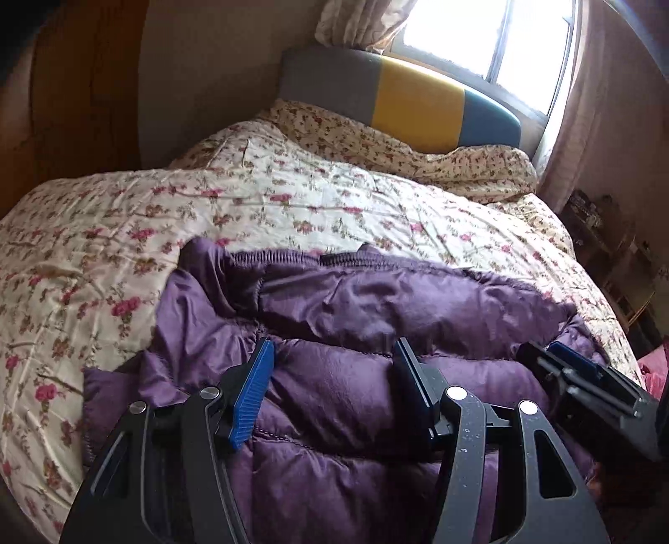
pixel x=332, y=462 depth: 0.084 m
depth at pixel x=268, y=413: 0.094 m
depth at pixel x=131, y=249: 0.213 m
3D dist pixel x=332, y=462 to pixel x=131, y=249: 0.271 m
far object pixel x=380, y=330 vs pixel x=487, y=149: pixel x=487, y=149
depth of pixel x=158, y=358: 0.099 m
